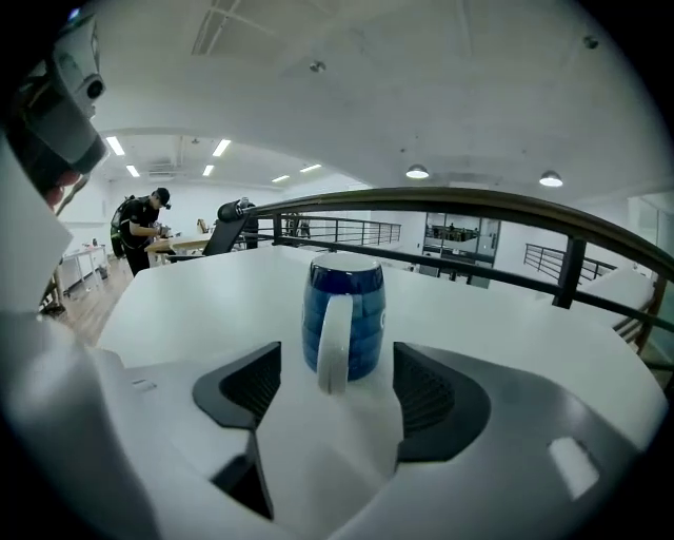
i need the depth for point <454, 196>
39.0cm
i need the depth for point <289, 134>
227.3cm
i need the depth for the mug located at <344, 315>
10.9cm
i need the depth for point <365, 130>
298.3cm
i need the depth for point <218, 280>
32.9cm
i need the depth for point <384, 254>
65.6cm
